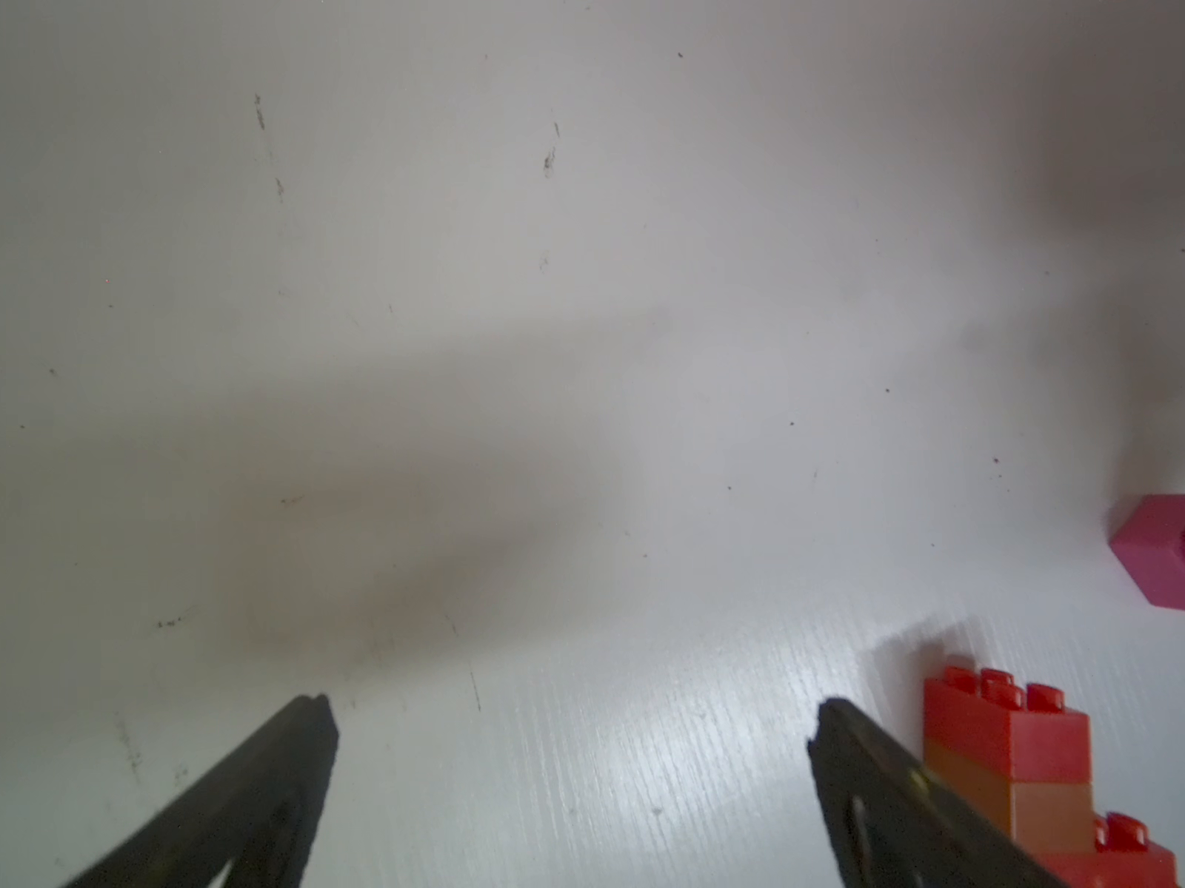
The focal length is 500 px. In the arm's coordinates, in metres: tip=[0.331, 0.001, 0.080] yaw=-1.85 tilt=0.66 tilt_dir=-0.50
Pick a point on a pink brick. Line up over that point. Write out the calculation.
Pink brick: pixel (1155, 547)
Going straight down, the gripper lands at: (536, 645)
Gap right in the image ≈ 0.247 m
Gap up in the image ≈ 0.028 m
Image right, in the arm's axes = (cos(yaw), sin(yaw)) = (cos(-1.85), sin(-1.85)) = (-0.276, -0.961)
Image up, in the arm's axes = (-sin(yaw), cos(yaw)) = (0.961, -0.276)
Move = gap right * image right + gap up * image up = 0.247 * (-0.276, -0.961) + 0.028 * (0.961, -0.276) = (-0.041, -0.245) m
Goal = tip + move = (0.331, 0.001) + (-0.041, -0.245) = (0.290, -0.244) m
Length of the move = sqrt((-0.041)^2 + (-0.245)^2) = 0.248 m
Lined up before moving (within 0.02 m)? 0.248 >= 0.02, so no
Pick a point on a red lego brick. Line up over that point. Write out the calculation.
Red lego brick: pixel (1012, 729)
Going straight down, the gripper lands at: (536, 645)
Gap right in the image ≈ 0.148 m
Gap up in the image ≈ -0.024 m
Image right, in the arm's axes = (cos(yaw), sin(yaw)) = (cos(-1.85), sin(-1.85)) = (-0.276, -0.961)
Image up, in the arm's axes = (-sin(yaw), cos(yaw)) = (0.961, -0.276)
Move = gap right * image right + gap up * image up = 0.148 * (-0.276, -0.961) + (-0.024) * (0.961, -0.276) = (-0.064, -0.136) m
Goal = tip + move = (0.331, 0.001) + (-0.064, -0.136) = (0.267, -0.135) m
Length of the move = sqrt((-0.064)^2 + (-0.136)^2) = 0.150 m
Lined up before moving (within 0.02 m)? 0.150 >= 0.02, so no
